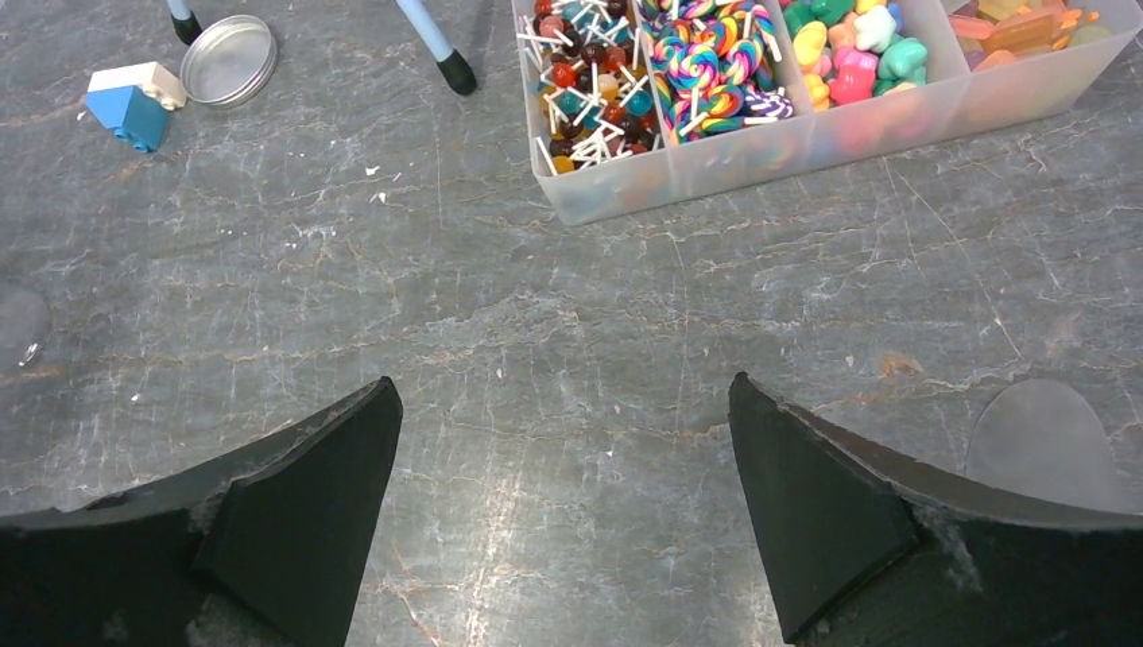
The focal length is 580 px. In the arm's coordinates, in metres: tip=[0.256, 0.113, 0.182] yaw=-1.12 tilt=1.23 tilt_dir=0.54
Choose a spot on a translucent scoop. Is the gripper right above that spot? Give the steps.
Translucent scoop: at (1037, 444)
Going straight down, the gripper lands at: (644, 462)
Error right in the picture ≈ 0.182 m
Error up in the picture ≈ 0.003 m
Picture right, in the arm's axes = (cos(yaw), sin(yaw)) = (cos(-1.12), sin(-1.12)) = (0.436, -0.900)
Picture up, in the arm's axes = (-sin(yaw), cos(yaw)) = (0.900, 0.436)
Move = error right × picture right + error up × picture up = 0.182 × (0.436, -0.900) + 0.003 × (0.900, 0.436) = (0.082, -0.162) m
Target = tip + move = (0.256, 0.113) + (0.082, -0.162) = (0.338, -0.049) m
Distance to move = √(0.082² + (-0.162)²) = 0.182 m
Lined up (within 0.02 m)? 0.182 ≥ 0.02, so no
